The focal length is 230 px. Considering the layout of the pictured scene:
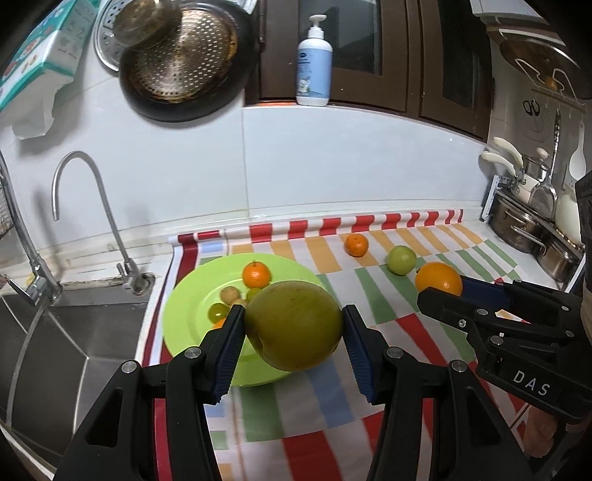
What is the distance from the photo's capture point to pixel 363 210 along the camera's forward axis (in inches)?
18.08

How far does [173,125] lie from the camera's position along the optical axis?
0.954 ft

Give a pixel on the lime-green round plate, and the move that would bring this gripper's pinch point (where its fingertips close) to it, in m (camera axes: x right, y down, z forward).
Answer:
[184, 315], offset (-0.143, 0.049, 0.137)

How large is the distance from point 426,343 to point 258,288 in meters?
0.237

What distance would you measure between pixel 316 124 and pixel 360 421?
426 millimetres

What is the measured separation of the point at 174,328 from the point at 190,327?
0.069ft

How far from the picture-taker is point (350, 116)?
13.68 inches

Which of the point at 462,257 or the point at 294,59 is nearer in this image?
the point at 294,59

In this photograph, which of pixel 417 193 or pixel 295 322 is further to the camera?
pixel 417 193

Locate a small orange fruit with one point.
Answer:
(218, 324)

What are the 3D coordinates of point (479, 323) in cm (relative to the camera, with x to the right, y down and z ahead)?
(9.6, 3.7, 8.4)

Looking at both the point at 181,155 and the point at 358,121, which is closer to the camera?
the point at 181,155

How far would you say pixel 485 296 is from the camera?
0.117 metres

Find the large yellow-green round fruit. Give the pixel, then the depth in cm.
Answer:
[293, 326], 9.4 cm

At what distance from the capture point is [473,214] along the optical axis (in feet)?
1.776

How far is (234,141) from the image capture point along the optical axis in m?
0.335

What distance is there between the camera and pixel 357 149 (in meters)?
0.387

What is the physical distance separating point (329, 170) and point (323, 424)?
39.5 cm

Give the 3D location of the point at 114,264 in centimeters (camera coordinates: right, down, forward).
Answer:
(-37.5, 2.7, 36.7)

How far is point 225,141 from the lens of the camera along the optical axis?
33.1cm
